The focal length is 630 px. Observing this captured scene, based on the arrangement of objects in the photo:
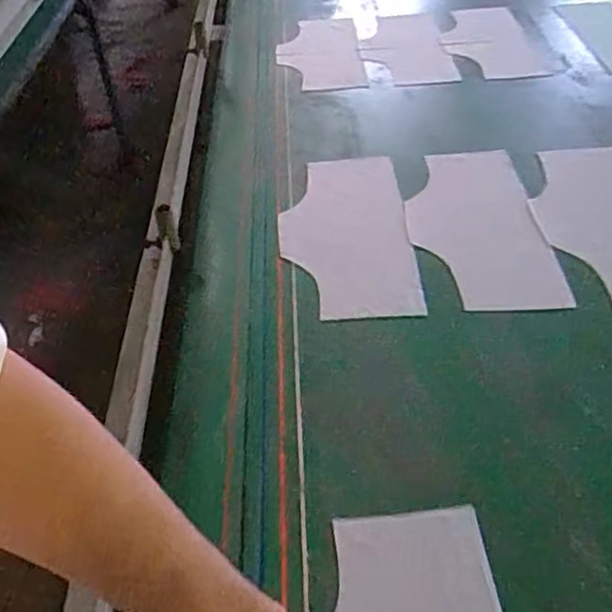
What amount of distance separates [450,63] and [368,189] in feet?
1.135

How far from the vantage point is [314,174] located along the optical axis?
0.831 metres

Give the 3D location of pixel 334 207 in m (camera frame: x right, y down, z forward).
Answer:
(0.036, -0.123, 0.783)

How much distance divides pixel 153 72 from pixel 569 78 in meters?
1.969

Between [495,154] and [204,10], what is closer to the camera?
[495,154]

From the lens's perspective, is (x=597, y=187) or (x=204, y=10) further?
(x=204, y=10)

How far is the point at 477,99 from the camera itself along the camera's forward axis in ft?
3.228

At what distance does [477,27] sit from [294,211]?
2.114 ft

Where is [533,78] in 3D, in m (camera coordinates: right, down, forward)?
(0.356, -0.356, 0.985)

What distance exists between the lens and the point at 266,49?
1.142 m

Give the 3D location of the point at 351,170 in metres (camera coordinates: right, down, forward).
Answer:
(0.061, -0.180, 0.836)

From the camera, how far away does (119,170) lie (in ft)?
7.052

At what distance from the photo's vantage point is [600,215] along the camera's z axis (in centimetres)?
80.8

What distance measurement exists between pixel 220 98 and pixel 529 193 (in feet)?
1.905

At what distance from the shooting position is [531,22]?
1198 mm

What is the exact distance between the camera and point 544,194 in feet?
2.684

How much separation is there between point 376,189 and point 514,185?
17.7 centimetres

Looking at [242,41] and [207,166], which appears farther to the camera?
[242,41]

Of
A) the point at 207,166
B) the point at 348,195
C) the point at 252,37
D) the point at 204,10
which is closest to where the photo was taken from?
the point at 348,195

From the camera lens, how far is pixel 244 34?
117.0 centimetres

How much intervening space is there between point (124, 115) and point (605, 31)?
1.713 metres

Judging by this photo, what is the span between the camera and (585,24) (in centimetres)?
124.4

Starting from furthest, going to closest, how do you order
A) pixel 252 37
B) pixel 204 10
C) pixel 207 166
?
pixel 204 10 > pixel 252 37 > pixel 207 166
